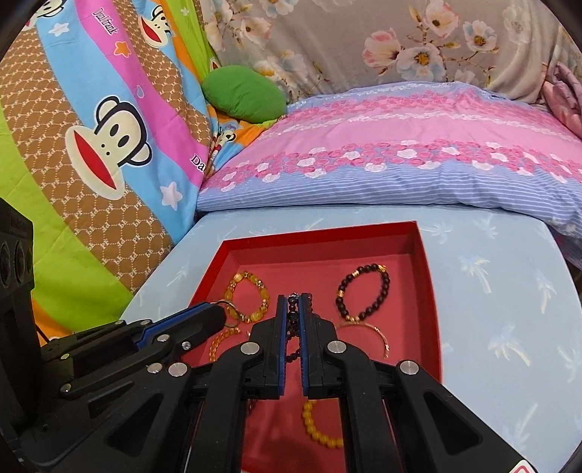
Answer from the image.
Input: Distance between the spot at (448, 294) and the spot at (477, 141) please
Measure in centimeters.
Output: 37.3
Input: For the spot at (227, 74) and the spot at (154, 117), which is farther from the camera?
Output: spot at (227, 74)
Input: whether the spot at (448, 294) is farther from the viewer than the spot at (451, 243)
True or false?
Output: false
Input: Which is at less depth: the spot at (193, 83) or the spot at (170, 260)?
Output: spot at (170, 260)
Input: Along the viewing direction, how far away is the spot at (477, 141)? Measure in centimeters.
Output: 33.7
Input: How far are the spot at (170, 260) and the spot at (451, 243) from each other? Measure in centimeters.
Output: 46.9
